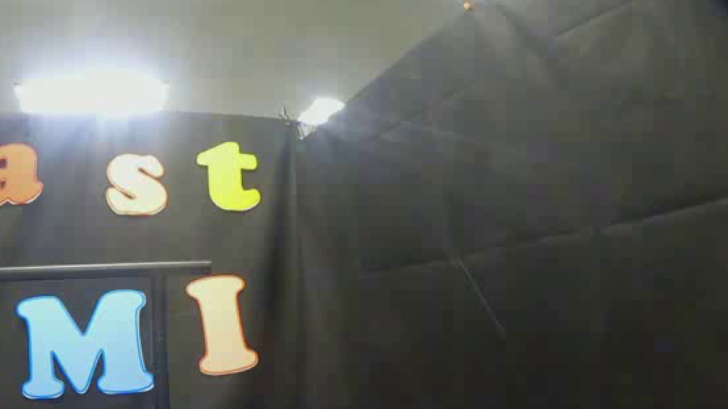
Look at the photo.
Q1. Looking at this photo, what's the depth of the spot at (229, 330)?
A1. Approx. 39.8 in.

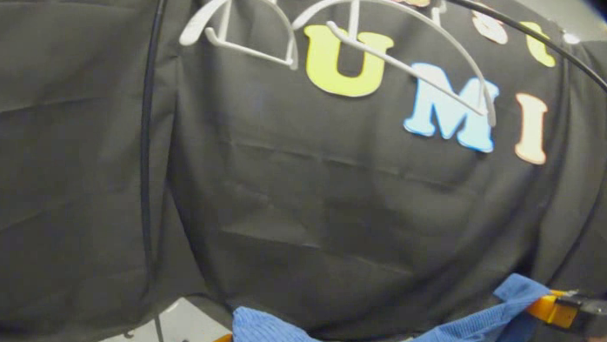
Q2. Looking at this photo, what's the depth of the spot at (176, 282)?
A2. Approx. 52.7 in.

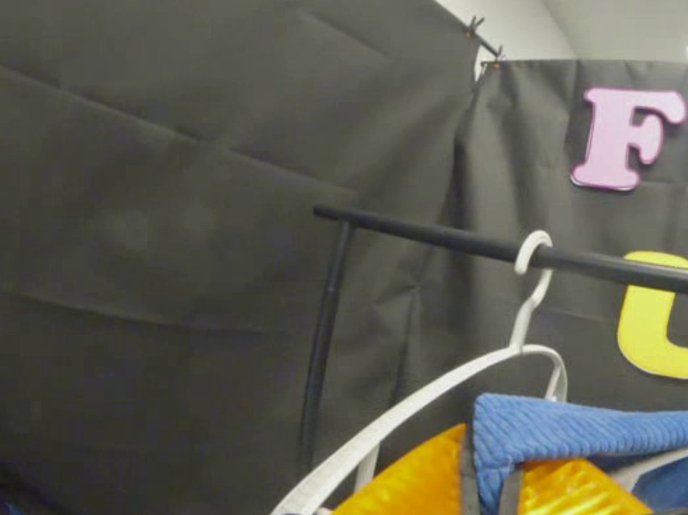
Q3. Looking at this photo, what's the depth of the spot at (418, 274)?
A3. Approx. 47.3 in.

